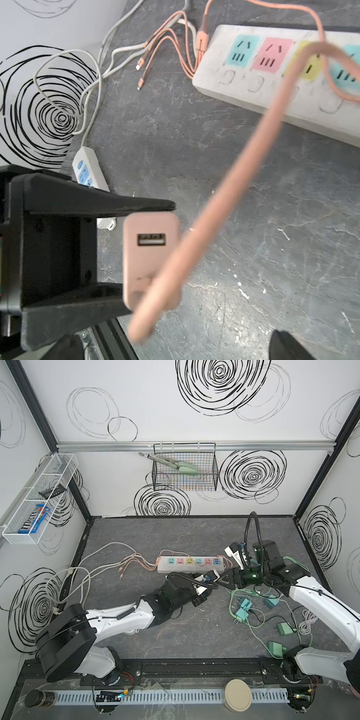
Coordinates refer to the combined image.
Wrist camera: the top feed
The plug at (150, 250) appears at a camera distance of 11 cm.
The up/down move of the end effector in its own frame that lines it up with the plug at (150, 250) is 2 cm up.
